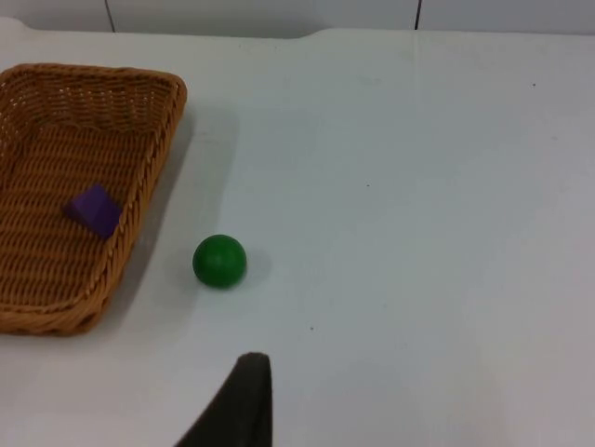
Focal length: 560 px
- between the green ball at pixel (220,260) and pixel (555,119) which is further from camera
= pixel (555,119)
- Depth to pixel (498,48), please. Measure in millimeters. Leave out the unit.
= 711
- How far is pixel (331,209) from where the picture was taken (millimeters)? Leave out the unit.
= 528
